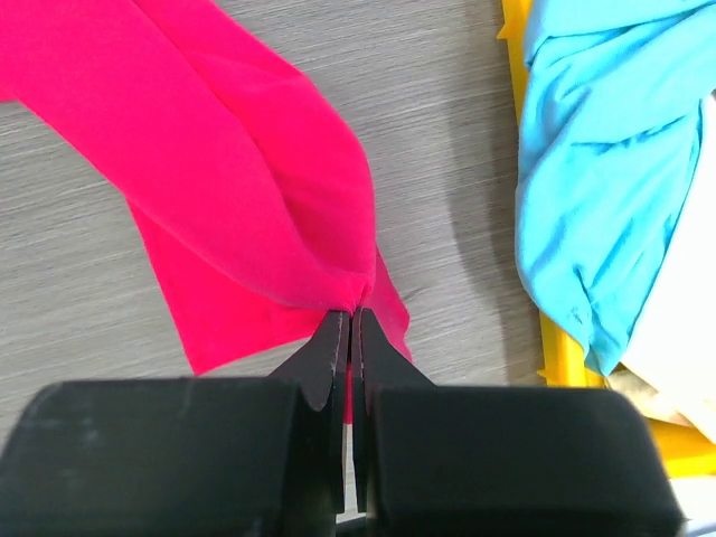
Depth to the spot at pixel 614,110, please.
The camera is 22 cm from the spot at pixel 614,110.
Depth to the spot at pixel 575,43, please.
The camera is 23 cm from the spot at pixel 575,43.
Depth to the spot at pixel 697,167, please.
The camera is 24 cm from the spot at pixel 697,167.
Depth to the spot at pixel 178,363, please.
The camera is 32 cm from the spot at pixel 178,363.
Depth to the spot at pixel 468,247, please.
The camera is 33 cm from the spot at pixel 468,247.
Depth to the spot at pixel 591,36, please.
The camera is 23 cm from the spot at pixel 591,36.
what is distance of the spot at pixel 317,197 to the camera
Close to 26 cm.
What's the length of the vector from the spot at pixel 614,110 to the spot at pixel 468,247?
It's about 13 cm.
